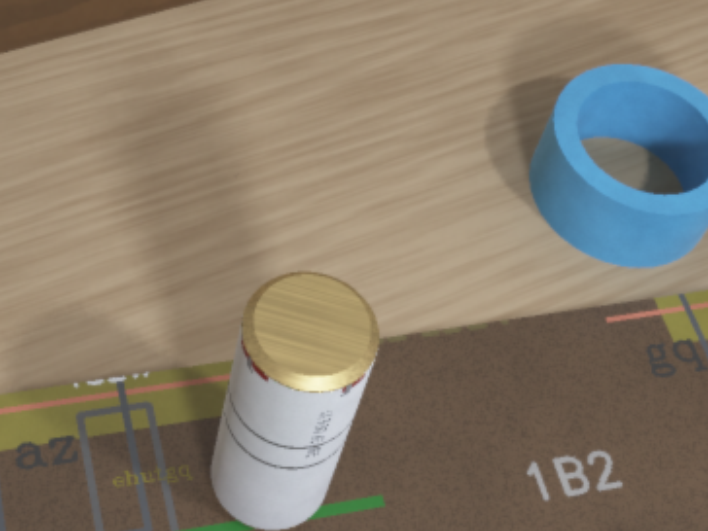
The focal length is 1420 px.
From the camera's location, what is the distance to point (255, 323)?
0.535 m

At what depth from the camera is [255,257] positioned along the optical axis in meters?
0.718

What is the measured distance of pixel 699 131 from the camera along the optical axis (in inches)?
30.20

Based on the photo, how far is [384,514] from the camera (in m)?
0.650
